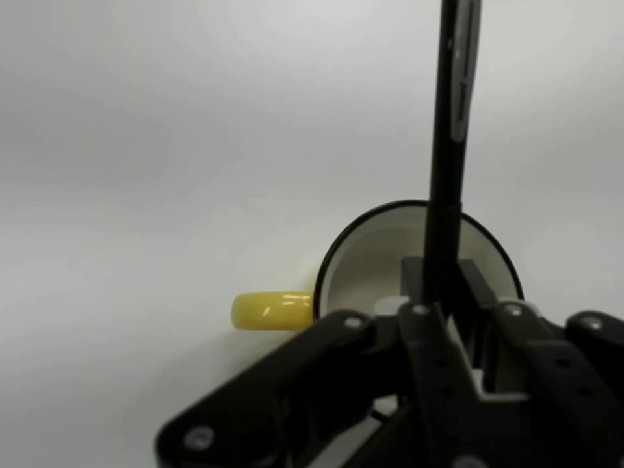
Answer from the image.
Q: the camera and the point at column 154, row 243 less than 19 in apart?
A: yes
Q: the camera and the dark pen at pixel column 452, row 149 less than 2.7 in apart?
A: no
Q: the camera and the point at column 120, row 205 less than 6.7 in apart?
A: no
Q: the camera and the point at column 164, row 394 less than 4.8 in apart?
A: no
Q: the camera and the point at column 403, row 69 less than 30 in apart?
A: yes
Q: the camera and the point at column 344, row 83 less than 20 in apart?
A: yes
